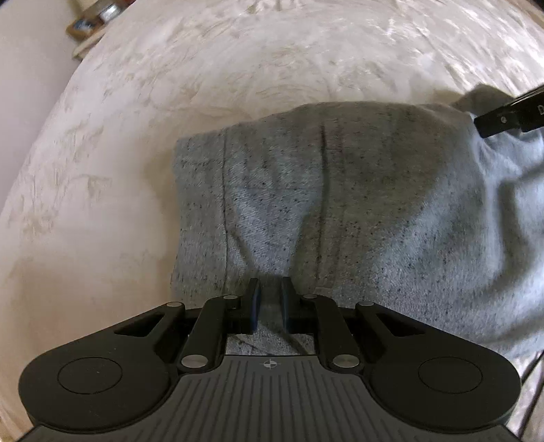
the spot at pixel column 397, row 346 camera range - 6 centimeters
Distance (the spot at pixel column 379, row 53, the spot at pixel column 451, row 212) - 19 centimeters
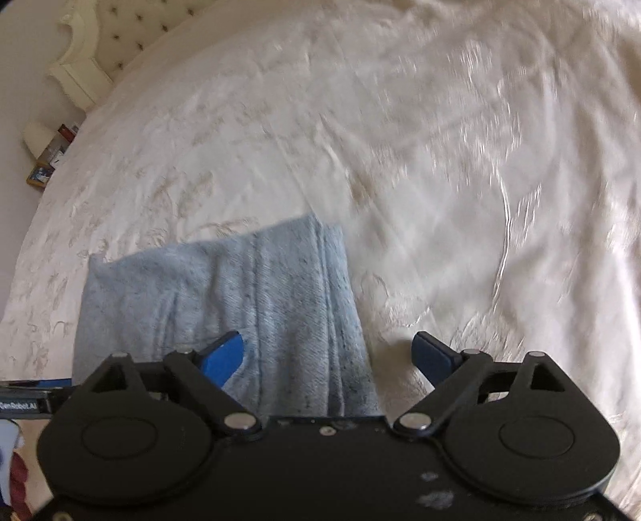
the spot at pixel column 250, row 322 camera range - 17 centimeters
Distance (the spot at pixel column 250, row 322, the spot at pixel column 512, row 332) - 14 centimeters
